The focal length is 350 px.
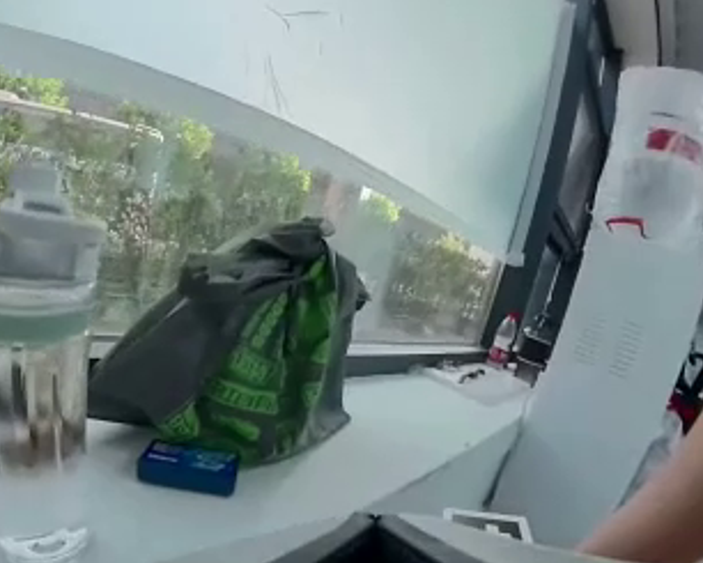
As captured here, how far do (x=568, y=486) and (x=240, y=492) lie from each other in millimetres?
757

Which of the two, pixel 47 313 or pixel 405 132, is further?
pixel 405 132

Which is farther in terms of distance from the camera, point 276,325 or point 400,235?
point 400,235

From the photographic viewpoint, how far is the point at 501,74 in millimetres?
969

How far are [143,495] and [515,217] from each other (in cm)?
145.4

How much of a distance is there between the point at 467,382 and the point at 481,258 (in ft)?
1.780

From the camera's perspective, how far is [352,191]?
2.472 ft

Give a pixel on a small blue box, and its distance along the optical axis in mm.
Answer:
[191,465], 274 mm

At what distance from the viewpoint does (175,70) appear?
1.414 ft

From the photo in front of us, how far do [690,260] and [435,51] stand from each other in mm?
726

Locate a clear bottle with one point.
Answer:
(31, 387)

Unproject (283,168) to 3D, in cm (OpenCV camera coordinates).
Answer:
(-12.2, -20.6, 62.7)

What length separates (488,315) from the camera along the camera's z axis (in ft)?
4.521

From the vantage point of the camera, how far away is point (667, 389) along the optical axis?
1.784 ft

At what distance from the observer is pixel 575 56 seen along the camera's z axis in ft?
4.046

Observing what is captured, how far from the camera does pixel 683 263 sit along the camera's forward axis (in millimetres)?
560

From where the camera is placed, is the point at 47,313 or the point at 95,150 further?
the point at 95,150

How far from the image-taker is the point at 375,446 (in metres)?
0.441

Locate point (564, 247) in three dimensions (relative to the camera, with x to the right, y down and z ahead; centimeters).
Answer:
(119.9, -23.1, 179.6)
